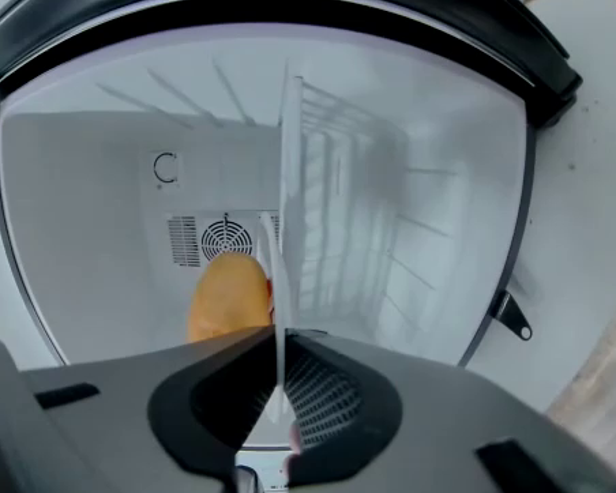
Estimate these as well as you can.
**Question:** What's the depth to the surface at (440, 213)?
(1) 10.7cm (2) 20.9cm (3) 5.5cm
**Answer:** (2)

**Question:** Estimate the camera's range to the surface at (438, 219).
(1) 35.1cm (2) 21.4cm (3) 13.0cm
**Answer:** (2)

**Question:** how much deeper in the frame is the surface at (224, 222) than the surface at (252, 278)
(1) 43.7cm (2) 9.1cm (3) 25.9cm (4) 15.4cm
**Answer:** (4)

**Question:** What distance separates the surface at (150, 135) from the camera?
(1) 20.3cm (2) 43.2cm
**Answer:** (1)

**Question:** How far is the surface at (323, 264) from where the picture was taken?
(1) 92.4cm (2) 35.2cm (3) 57.0cm (4) 149.7cm
**Answer:** (2)

